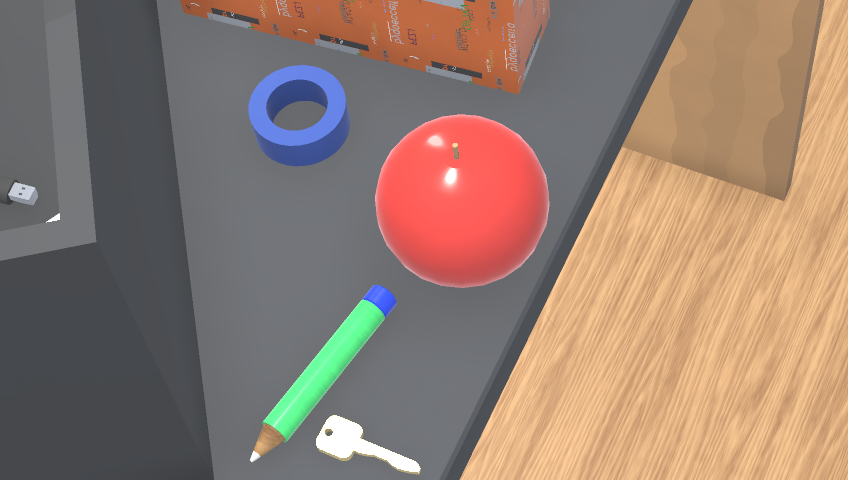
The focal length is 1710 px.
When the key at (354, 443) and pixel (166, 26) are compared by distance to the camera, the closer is the key at (354, 443).
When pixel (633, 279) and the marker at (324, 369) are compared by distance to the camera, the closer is the marker at (324, 369).
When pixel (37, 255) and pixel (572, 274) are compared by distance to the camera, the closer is pixel (37, 255).
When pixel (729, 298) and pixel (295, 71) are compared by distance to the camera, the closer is pixel (295, 71).
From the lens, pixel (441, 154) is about 78.6 cm away.
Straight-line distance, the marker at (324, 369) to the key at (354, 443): 3.8 cm.
